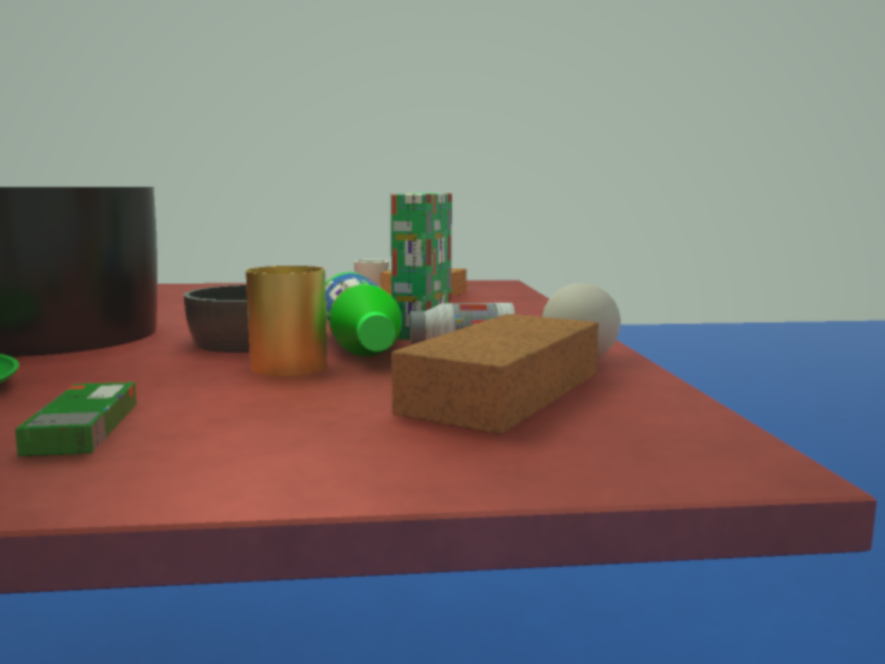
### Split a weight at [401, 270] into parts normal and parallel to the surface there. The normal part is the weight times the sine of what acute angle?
0 degrees

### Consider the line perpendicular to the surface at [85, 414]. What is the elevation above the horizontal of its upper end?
90 degrees

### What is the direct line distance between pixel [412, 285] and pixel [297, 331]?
16.3 centimeters

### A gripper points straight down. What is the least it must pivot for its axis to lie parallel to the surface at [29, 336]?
6 degrees

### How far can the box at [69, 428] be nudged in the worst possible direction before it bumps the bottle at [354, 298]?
17.3 centimeters

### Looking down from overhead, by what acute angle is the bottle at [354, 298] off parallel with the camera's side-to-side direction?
75 degrees

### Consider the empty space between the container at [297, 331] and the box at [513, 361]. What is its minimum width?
11.7 centimeters

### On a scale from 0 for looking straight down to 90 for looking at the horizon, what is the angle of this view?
79 degrees

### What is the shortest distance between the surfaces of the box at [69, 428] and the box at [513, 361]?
17.2 centimeters

